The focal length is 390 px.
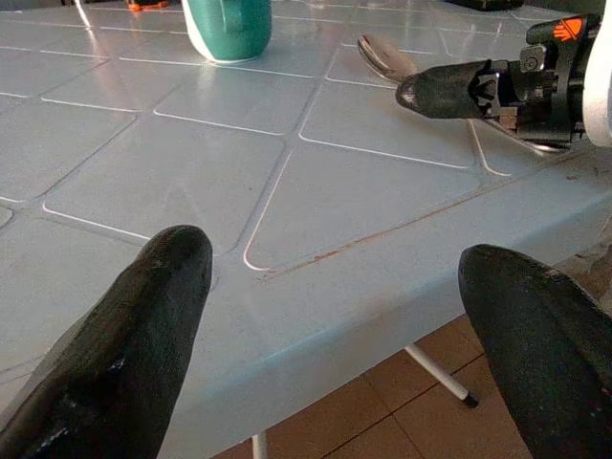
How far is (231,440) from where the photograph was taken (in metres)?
0.12

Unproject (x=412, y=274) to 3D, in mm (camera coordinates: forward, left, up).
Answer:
(146, -39, -17)

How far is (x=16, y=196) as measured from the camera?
0.19 meters

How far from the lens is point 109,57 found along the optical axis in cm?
37.5

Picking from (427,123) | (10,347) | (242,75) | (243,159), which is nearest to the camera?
(10,347)

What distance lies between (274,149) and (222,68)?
0.16 m

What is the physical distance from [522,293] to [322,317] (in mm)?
69

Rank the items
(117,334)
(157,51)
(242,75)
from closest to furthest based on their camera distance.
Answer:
1. (117,334)
2. (242,75)
3. (157,51)

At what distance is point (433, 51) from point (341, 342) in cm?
34.6

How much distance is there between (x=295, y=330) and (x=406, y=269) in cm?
5.0

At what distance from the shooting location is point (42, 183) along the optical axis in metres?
0.20

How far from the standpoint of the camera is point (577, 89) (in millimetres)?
177

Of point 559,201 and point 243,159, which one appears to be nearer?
point 559,201

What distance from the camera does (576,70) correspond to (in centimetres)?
17.5

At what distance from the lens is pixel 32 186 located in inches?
7.68

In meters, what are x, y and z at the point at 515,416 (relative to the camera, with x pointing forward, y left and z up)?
(0.076, -0.041, -0.037)

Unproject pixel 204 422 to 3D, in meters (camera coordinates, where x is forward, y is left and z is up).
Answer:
(0.112, 0.030, -0.056)

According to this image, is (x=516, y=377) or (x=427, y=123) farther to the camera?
(x=427, y=123)

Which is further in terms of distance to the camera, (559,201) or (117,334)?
(559,201)

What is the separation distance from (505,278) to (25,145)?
267 mm

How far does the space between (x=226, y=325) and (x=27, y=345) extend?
0.06 meters

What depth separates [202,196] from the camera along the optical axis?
7.32 inches

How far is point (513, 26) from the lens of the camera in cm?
46.6
